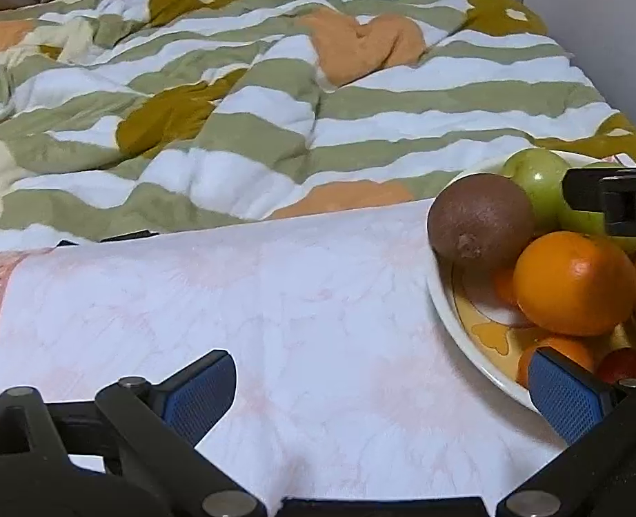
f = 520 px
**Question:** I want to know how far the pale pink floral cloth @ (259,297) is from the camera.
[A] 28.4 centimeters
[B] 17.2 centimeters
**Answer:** [A] 28.4 centimeters

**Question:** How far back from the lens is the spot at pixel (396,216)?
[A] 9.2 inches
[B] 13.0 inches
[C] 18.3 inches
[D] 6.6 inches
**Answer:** [B] 13.0 inches

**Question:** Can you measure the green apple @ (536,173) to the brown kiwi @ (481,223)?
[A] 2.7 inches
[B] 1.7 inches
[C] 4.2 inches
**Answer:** [A] 2.7 inches

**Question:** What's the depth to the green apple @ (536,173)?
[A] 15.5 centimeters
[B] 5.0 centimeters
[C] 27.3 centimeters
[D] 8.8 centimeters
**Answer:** [C] 27.3 centimeters

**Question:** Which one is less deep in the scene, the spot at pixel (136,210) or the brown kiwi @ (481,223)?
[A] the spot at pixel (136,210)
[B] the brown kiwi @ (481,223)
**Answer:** [B] the brown kiwi @ (481,223)

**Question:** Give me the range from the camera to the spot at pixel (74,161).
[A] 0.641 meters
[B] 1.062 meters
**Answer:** [A] 0.641 meters

